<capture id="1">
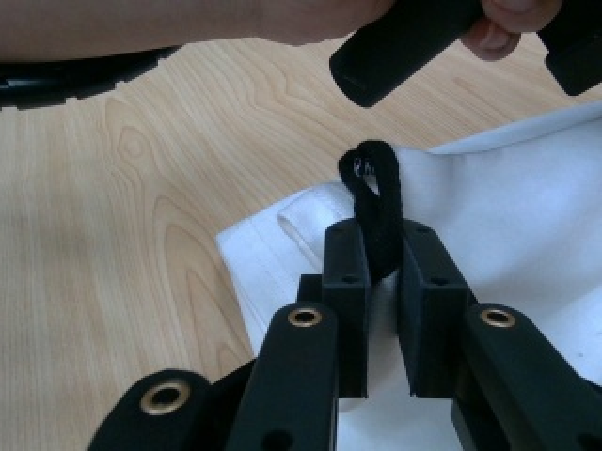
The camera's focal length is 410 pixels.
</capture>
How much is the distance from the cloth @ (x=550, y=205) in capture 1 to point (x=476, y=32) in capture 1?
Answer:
Approx. 55 mm
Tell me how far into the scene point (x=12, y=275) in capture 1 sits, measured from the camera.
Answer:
Approx. 245 mm
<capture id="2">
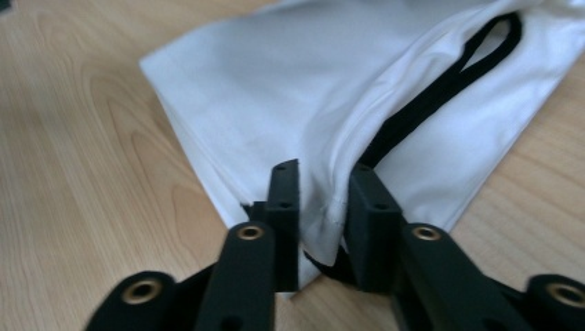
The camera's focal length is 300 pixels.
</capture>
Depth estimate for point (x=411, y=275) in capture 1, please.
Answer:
Approx. 80 mm
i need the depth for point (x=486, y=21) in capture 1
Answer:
Approx. 112 mm
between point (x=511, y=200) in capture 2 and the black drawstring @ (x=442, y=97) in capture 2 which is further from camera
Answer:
The black drawstring @ (x=442, y=97) in capture 2
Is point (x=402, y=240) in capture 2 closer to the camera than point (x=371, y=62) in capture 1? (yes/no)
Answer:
Yes
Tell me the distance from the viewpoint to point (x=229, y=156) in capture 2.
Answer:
Approx. 159 mm
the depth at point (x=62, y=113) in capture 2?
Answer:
Approx. 219 mm
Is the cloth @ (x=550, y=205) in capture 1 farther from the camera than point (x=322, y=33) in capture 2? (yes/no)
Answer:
No
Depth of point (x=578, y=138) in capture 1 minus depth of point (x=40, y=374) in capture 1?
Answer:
Approx. -71 mm
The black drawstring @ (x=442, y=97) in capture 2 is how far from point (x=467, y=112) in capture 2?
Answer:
Approx. 15 mm
